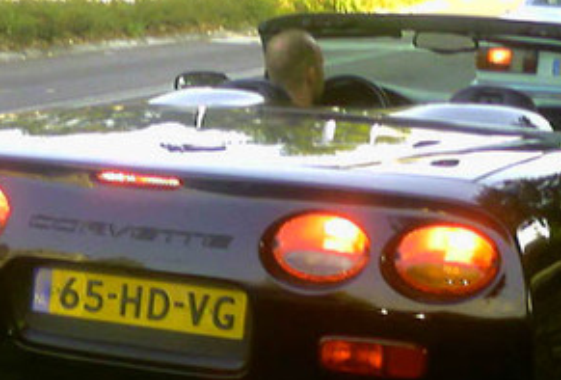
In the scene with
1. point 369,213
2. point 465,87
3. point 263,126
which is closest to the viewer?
point 369,213

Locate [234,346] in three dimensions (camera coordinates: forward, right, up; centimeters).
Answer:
(302, -10, -34)

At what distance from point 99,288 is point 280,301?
17.1 inches

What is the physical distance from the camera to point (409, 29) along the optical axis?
4.61 m

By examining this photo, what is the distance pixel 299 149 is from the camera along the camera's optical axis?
335 centimetres

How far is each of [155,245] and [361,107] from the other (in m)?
1.80

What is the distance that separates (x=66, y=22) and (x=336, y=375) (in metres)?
20.1

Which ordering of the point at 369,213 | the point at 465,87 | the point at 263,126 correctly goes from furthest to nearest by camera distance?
the point at 465,87, the point at 263,126, the point at 369,213

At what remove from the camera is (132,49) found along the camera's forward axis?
2262cm

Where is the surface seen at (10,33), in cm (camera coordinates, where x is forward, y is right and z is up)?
(2108, -404, 233)

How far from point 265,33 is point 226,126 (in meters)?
1.25

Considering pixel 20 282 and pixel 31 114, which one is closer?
pixel 20 282

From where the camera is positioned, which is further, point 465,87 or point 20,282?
point 465,87

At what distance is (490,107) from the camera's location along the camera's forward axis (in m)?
4.00

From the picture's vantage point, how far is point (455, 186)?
2994 millimetres

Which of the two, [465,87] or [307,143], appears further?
[465,87]

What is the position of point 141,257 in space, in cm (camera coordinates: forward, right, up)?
(303, -30, -15)

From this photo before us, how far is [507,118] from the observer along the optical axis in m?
3.89

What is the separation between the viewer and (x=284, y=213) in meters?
2.98

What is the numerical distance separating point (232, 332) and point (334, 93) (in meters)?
1.88

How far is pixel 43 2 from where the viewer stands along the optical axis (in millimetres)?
22764

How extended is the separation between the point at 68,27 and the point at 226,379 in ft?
65.8

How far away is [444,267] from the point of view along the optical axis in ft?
9.51
